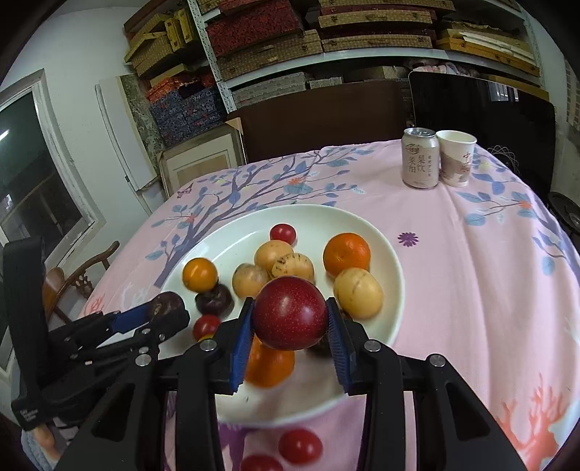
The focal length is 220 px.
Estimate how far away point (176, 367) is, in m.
0.067
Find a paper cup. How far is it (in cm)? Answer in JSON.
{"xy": [456, 158], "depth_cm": 25.6}
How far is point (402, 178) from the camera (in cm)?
34.5
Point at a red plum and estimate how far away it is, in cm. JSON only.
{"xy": [290, 312], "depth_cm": 9.9}
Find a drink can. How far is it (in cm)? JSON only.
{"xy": [419, 158], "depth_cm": 27.5}
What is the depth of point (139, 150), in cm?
110.5
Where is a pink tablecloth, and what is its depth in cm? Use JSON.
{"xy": [482, 254], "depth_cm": 18.3}
